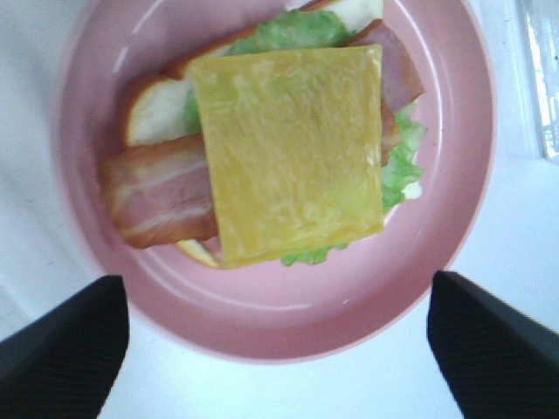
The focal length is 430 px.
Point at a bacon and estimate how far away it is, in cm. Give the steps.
Position in the image: (155, 188)
Edges: (105, 203), (210, 185)
Apparent span = sqrt((210 - 105)**2 + (203 - 185)**2) = 107 px
Real span ~ 4.5 cm
Depth = focal length * real span / apparent span = 430 * 4.5 / 107 = 18.1 cm
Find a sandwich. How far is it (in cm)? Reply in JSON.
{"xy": [271, 143], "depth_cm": 16.9}
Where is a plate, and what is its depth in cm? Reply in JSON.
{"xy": [271, 312], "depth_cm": 22.8}
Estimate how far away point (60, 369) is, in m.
0.086
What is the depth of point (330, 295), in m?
0.241
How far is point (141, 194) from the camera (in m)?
0.176
